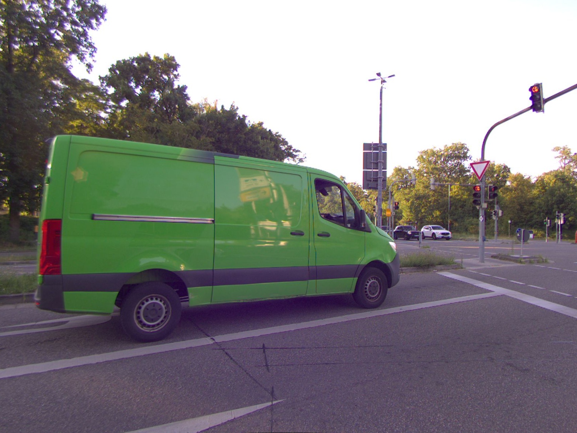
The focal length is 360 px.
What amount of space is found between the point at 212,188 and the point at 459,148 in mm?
81861

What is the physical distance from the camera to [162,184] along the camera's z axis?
4.38 m

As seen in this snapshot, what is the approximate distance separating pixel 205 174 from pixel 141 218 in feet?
3.23

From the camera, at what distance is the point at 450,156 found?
7717 centimetres

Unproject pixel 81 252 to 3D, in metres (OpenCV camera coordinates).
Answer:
(-2.27, 0.38, 3.88)

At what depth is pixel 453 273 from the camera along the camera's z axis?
1010cm

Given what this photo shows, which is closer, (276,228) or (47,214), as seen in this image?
(47,214)

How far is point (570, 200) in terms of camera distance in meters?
56.7

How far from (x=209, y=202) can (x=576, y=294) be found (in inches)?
302

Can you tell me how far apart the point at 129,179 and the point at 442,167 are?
81.9 m

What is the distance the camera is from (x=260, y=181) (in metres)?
5.09

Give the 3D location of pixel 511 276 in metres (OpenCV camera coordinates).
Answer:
(6.09, 1.58, 9.70)

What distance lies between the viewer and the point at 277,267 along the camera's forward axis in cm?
515

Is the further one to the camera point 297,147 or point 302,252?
point 297,147

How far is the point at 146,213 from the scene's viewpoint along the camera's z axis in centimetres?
423

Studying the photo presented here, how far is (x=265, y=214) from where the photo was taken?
202 inches

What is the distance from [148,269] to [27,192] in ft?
5.00

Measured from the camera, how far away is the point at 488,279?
30.6 feet

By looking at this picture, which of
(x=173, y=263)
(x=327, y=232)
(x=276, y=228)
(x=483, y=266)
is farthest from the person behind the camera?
(x=483, y=266)

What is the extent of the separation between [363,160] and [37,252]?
31037mm

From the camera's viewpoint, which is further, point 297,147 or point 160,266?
point 297,147

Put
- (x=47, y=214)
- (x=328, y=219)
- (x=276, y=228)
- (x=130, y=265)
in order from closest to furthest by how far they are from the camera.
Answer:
(x=47, y=214) → (x=130, y=265) → (x=276, y=228) → (x=328, y=219)

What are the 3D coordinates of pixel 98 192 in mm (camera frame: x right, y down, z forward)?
(-2149, -265, 4003)
